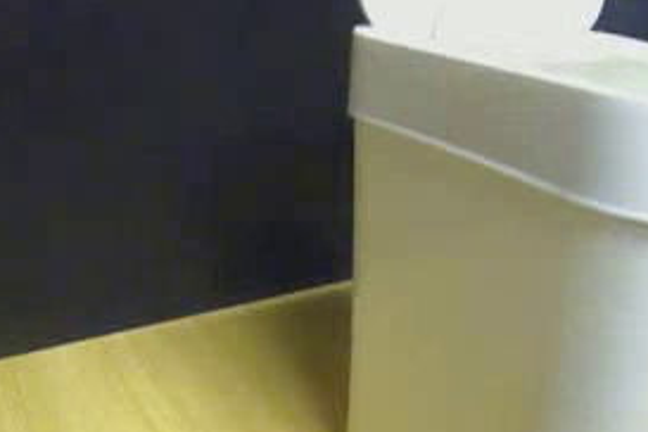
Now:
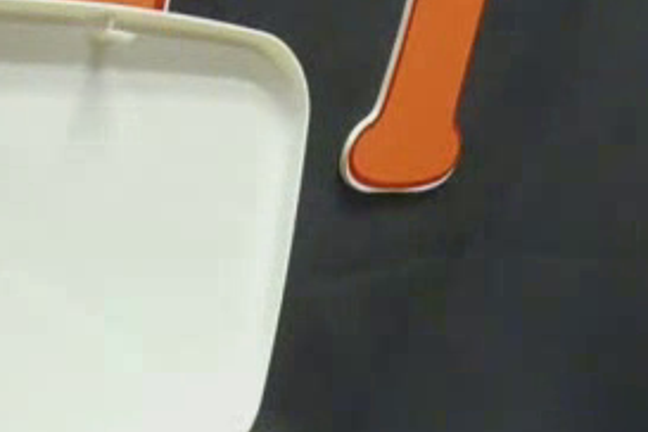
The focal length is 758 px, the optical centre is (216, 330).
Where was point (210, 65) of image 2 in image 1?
out of view
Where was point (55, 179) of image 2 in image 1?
out of view
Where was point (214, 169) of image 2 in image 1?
out of view
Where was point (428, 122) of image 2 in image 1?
out of view
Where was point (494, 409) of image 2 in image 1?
out of view
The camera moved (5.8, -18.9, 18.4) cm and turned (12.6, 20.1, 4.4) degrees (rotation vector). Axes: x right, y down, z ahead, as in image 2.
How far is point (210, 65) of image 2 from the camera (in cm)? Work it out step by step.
Same point in image 1: out of view, so can't triangulate
Depth by eye: about 26.8 cm
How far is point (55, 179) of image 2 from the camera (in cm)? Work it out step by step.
Same point in image 1: out of view, so can't triangulate
Depth by eye: about 24.8 cm
